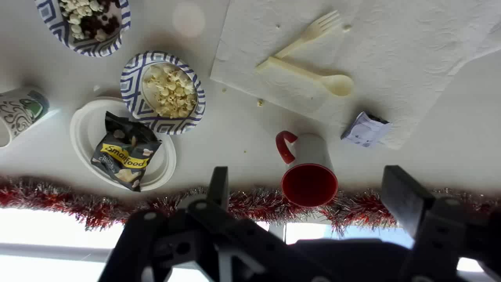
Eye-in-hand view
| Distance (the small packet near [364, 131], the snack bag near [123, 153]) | 45 cm |
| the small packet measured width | 6 cm |
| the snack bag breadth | 10 cm |
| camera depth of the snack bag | 56 cm |
